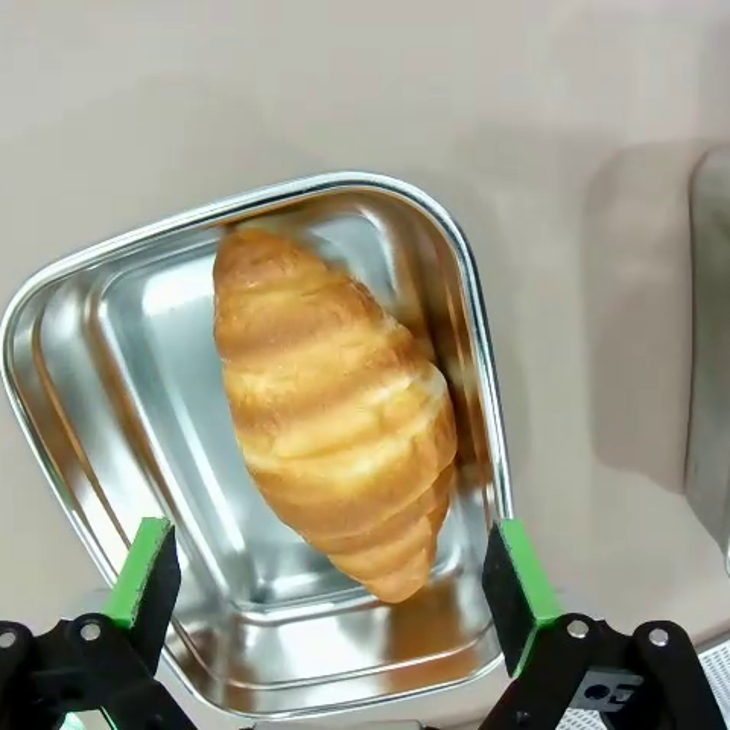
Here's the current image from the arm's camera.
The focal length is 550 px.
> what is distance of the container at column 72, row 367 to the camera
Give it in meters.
The estimated depth of the container at column 72, row 367 from the camera is 0.161 m.
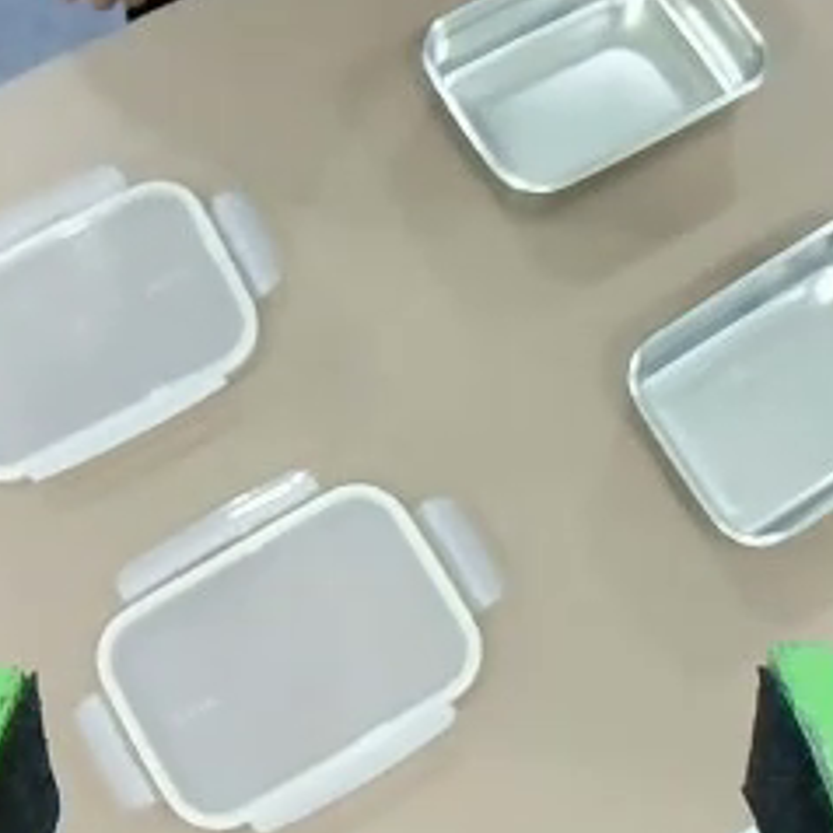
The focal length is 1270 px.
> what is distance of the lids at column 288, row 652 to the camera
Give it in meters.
The estimated depth of the lids at column 288, row 652 from the camera is 0.662 m.
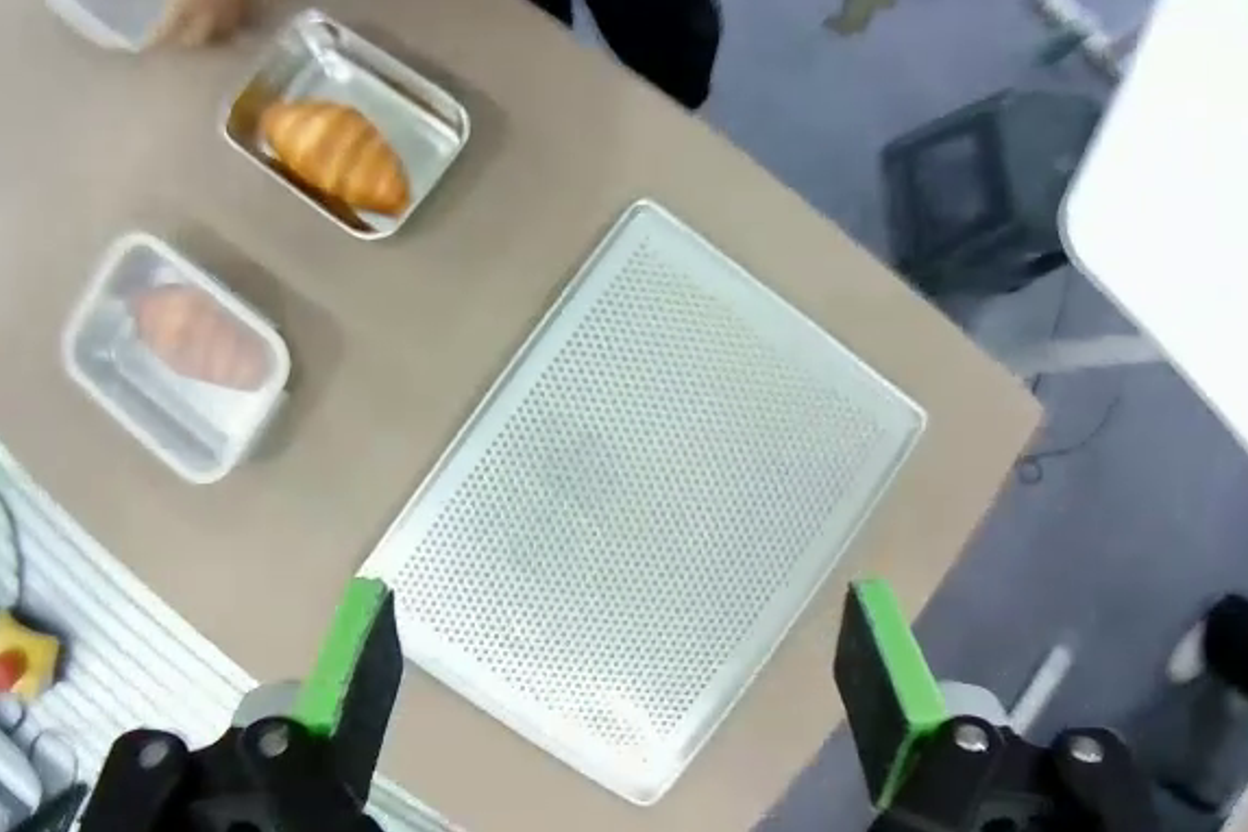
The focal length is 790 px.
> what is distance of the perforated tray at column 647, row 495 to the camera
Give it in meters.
The estimated depth of the perforated tray at column 647, row 495 from the camera is 0.616 m.
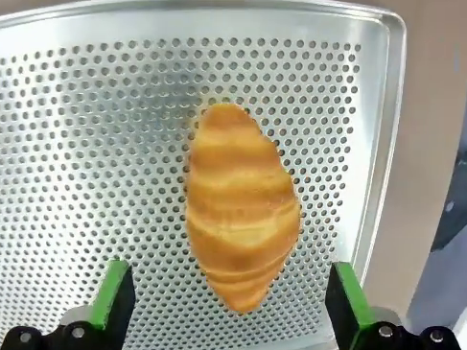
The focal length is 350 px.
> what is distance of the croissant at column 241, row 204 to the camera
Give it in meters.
The estimated depth of the croissant at column 241, row 204 from the camera is 0.180 m.
